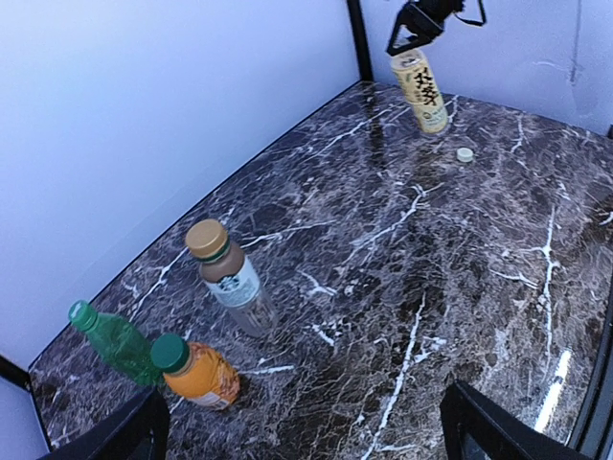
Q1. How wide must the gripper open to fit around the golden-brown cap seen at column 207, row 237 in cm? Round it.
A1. 4 cm

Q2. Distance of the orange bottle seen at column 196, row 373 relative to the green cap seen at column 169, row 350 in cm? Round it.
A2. 4 cm

